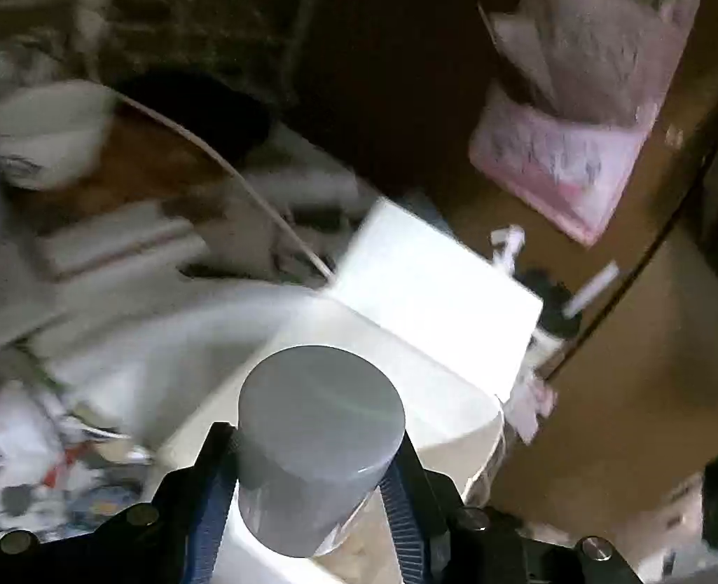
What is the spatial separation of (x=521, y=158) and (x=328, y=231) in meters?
0.238

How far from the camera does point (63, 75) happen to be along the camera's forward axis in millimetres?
409

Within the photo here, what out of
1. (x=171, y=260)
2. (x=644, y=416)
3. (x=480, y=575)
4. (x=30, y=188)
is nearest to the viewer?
(x=480, y=575)

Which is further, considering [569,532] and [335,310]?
[569,532]

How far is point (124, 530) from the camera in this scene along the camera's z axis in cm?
6.6

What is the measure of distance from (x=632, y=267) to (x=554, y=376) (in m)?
0.186

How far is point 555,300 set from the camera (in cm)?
39.7

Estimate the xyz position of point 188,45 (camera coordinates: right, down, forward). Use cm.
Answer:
(-24.0, -37.7, 53.5)

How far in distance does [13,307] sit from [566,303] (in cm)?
47.5

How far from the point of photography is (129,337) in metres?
0.240

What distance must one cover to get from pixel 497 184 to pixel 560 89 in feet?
0.502

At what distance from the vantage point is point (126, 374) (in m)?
0.208

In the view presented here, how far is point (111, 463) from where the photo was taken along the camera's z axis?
0.273m

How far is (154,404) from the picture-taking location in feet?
0.637

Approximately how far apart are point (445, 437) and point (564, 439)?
1.337 feet

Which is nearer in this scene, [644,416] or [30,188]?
[30,188]

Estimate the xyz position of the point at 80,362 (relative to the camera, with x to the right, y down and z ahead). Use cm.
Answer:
(-17.0, 4.2, 22.3)

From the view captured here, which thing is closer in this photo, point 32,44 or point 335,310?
point 335,310

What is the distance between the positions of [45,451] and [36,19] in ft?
1.622

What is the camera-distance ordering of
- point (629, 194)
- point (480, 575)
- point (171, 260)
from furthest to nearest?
point (629, 194) > point (171, 260) > point (480, 575)

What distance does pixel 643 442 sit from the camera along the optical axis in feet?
1.722

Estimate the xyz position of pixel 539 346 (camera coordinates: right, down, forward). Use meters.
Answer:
(0.179, 0.050, 0.397)

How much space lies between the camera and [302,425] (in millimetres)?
89
